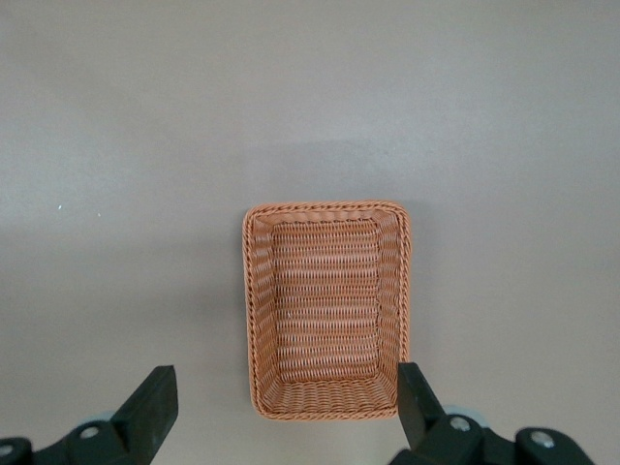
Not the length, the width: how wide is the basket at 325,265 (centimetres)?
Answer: 24.0
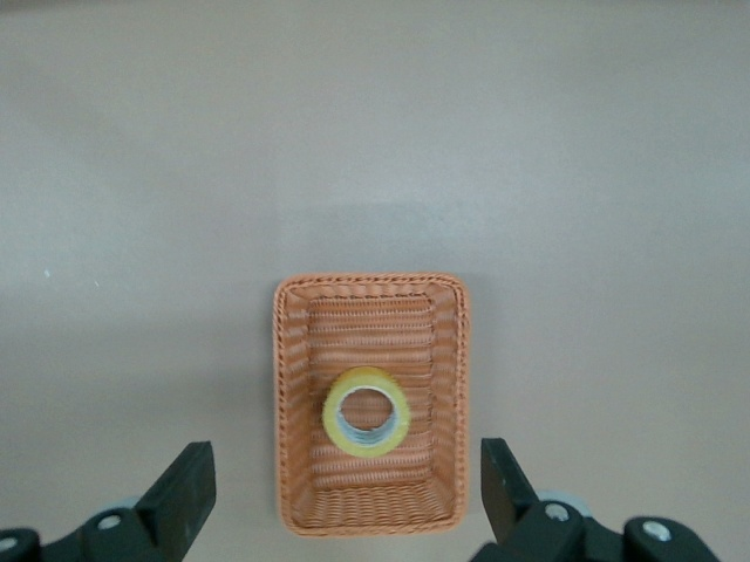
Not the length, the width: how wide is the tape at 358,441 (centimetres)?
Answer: 11.1
